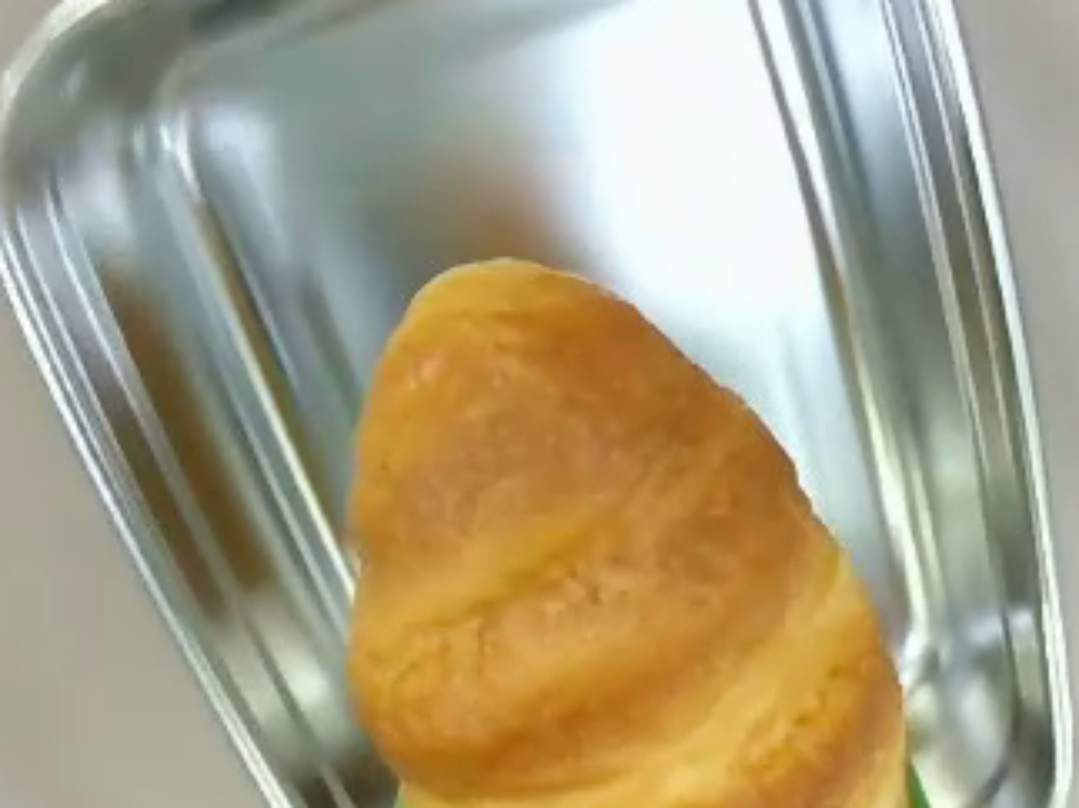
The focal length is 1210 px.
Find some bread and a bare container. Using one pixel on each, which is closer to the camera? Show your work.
Bread: pixel (619, 672), depth ≈ 9.8 cm
Bare container: pixel (218, 171), depth ≈ 19.4 cm
Comparison: 9.8 < 19.4
Closer to the camera: bread
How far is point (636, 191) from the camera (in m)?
0.202
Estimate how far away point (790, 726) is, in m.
0.103
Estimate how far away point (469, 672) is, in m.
0.099
